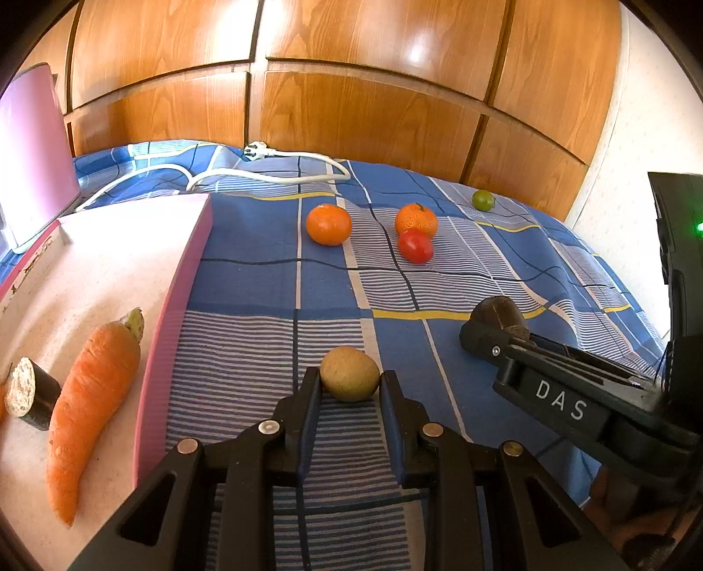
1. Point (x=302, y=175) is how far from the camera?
Approximately 0.28 m.
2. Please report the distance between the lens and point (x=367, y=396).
Approximately 0.12 m.
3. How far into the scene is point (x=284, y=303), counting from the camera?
Approximately 0.16 m.
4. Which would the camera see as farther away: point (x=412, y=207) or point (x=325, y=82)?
Point (x=325, y=82).
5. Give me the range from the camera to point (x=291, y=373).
Approximately 0.13 m.
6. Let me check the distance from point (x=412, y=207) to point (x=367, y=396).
Approximately 0.18 m.
